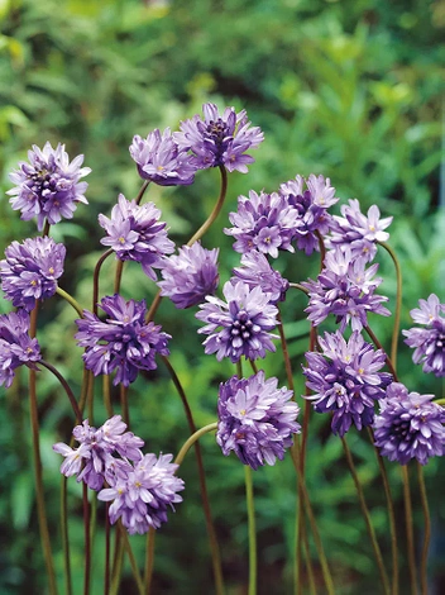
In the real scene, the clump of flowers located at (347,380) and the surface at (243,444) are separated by 5.4 cm, point to point.
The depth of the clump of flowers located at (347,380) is 52.6 cm.
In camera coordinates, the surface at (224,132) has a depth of 54.6 cm.
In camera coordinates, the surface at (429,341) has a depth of 56.1 cm.
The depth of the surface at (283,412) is 52.4 cm.
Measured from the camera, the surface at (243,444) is 51.6 cm away.
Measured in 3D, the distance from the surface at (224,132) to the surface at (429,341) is 13.7 cm.
